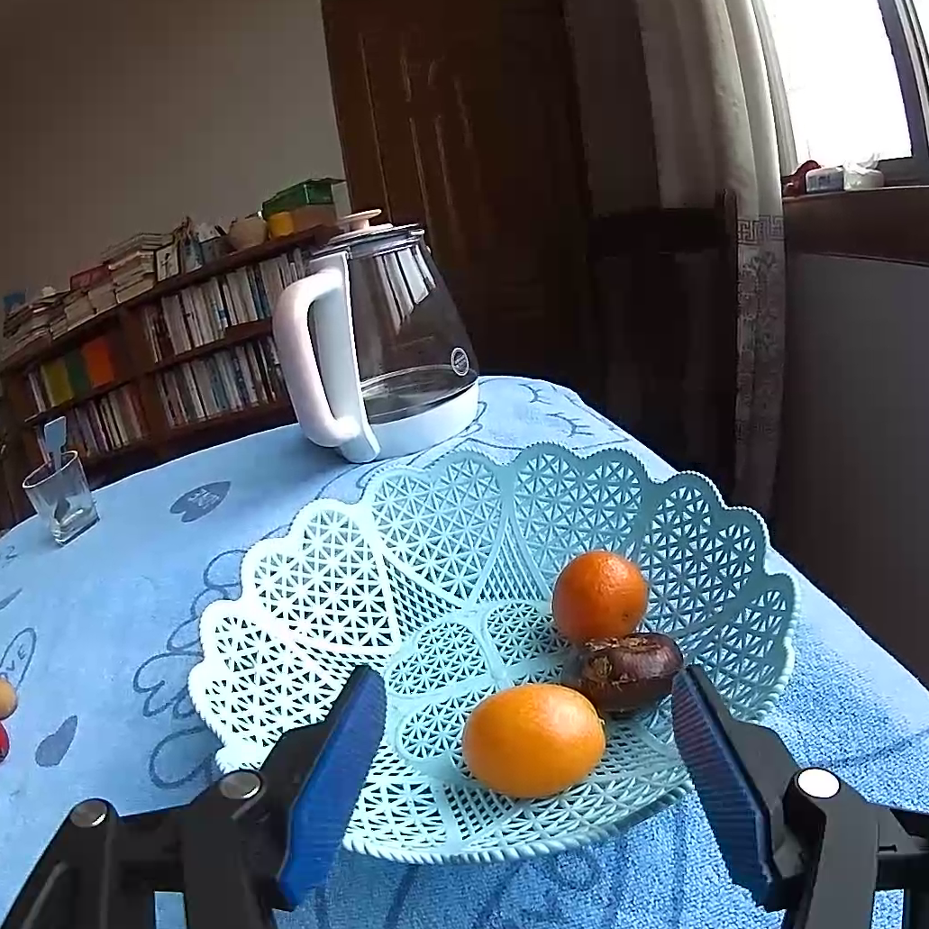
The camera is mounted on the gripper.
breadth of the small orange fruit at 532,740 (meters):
0.044
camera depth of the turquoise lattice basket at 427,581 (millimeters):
266
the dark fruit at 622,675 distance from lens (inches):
6.9
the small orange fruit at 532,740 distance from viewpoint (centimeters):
15.4
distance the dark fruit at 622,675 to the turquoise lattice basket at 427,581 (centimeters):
12.3
